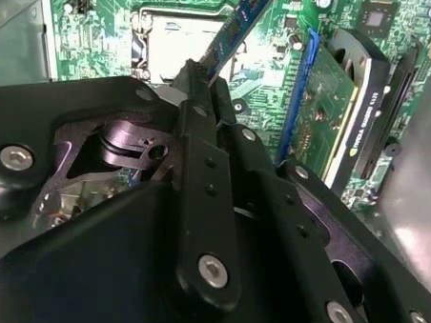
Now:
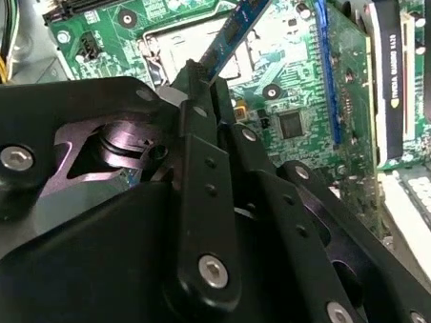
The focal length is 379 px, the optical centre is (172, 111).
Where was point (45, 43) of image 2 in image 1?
out of view
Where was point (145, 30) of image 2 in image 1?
[144, 4]
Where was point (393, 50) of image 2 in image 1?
[370, 106]
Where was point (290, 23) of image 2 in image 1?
[279, 49]
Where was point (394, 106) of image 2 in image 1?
[351, 154]
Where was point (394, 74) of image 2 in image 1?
[362, 127]
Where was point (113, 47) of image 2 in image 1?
[105, 9]
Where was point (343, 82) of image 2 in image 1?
[310, 119]
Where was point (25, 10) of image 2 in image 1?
out of view
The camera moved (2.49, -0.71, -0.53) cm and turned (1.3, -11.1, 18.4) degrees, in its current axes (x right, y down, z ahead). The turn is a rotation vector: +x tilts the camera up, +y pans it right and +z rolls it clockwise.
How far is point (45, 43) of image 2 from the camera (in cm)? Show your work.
In image 1: out of view, so can't triangulate
Depth ≈ 25.5 cm
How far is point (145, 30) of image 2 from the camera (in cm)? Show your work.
In image 1: (144, 4)
Lens distortion: small
Corrected for the turn = (144, 4) rotated by (-1.3, 11.1, -18.4) degrees = (186, 16)
Disparity in x = 186 − 145 = 41 px
Pixels from centre = 186 − 172 = 14 px
Depth = (focal length × move right − pixels from centre × move ahead) / disparity = (379 × 2.49 − 14 × (-0.53)) / 41 = (943.71 − (-7.42)) / 41 = 951.13 / 41 = 23.2 cm
